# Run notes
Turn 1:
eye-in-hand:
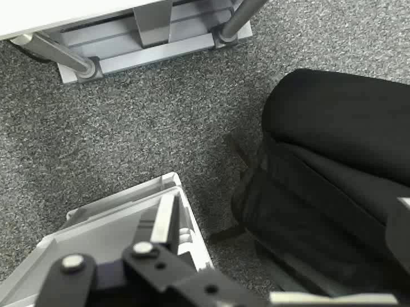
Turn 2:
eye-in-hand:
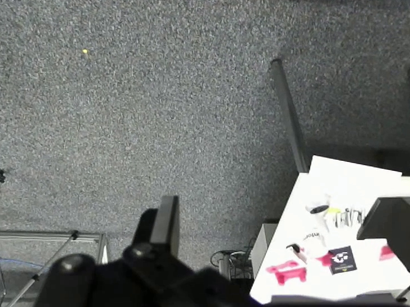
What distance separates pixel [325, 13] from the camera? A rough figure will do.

approx. 159cm

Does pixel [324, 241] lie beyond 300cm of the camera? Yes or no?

no

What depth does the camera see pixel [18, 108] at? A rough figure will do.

approx. 188cm

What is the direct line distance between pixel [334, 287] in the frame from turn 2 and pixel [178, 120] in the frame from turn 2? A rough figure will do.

approx. 111cm

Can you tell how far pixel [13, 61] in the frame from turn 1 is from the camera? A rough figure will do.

approx. 122cm

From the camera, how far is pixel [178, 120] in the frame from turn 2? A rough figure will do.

approx. 197cm

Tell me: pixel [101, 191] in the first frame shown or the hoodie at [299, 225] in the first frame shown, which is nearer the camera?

the hoodie at [299, 225] in the first frame shown

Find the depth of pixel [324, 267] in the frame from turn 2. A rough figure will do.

approx. 162cm

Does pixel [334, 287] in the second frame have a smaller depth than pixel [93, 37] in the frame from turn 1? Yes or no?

no

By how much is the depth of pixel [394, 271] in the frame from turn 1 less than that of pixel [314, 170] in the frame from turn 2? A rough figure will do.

73cm

